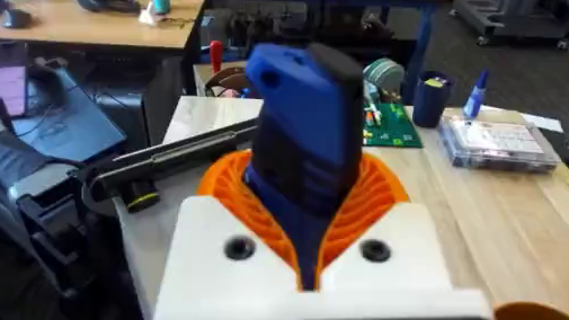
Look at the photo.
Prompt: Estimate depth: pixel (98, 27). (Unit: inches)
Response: 57.6 inches

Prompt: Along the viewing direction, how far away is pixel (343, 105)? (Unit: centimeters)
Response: 13.9 centimeters

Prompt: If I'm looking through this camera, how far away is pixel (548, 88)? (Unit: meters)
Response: 2.858 meters

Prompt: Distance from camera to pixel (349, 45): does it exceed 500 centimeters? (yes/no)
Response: No

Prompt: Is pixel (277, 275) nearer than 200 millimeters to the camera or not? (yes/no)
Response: Yes

